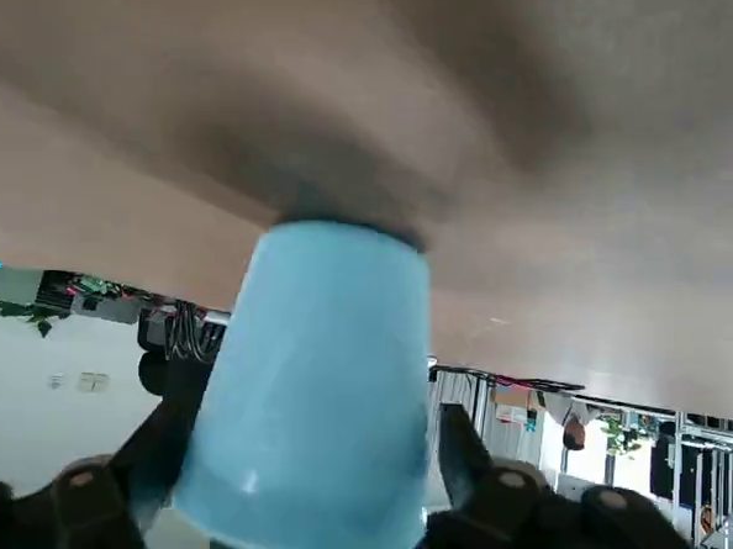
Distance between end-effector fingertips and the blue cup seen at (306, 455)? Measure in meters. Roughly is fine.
0.05 m
